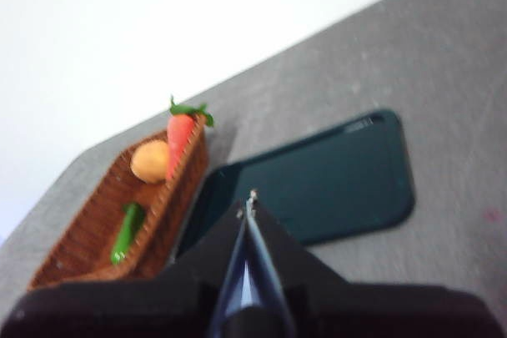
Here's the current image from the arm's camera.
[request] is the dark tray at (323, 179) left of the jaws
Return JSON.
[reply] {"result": false}
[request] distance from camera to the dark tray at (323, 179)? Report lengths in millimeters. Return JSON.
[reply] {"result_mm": 394}
